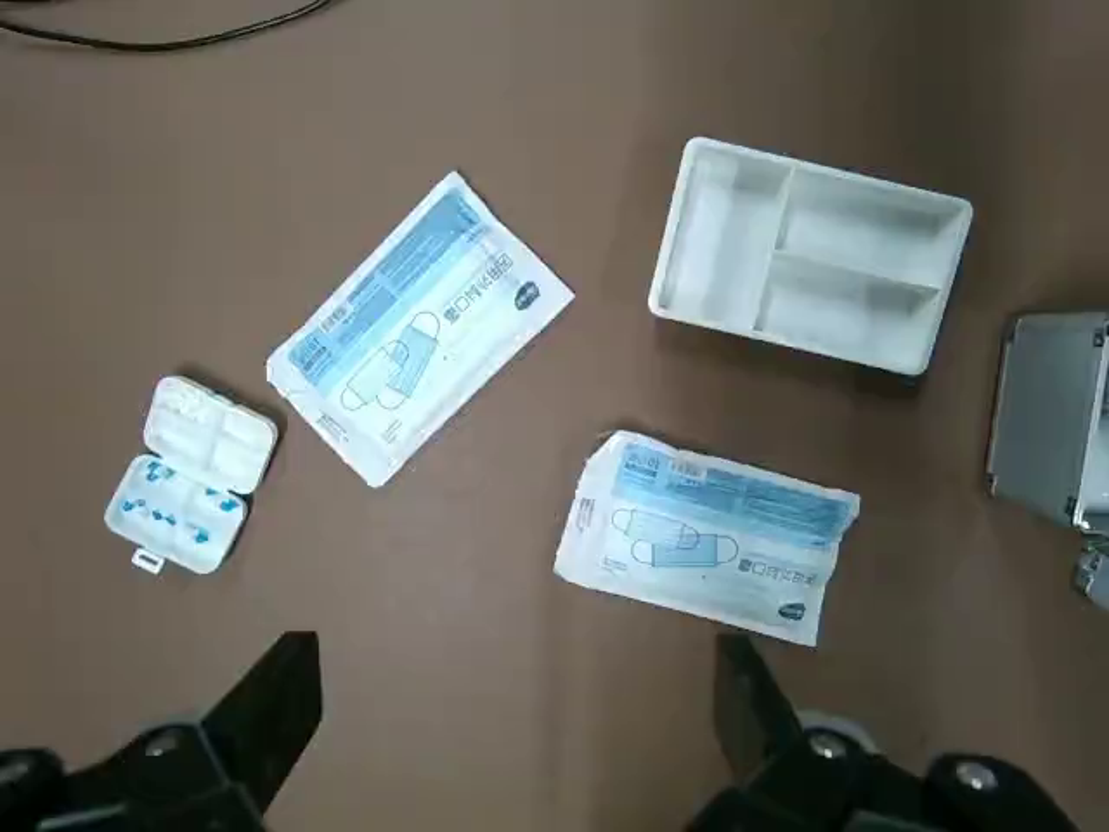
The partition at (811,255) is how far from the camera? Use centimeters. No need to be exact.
It's roughly 57 cm from the lens.
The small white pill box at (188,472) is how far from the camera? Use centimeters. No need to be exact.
It's roughly 60 cm from the lens.
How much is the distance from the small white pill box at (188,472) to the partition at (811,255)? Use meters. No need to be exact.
It's about 0.58 m.
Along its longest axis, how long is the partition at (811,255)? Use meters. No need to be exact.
Roughly 0.24 m.
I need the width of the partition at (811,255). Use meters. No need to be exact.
Roughly 0.14 m.
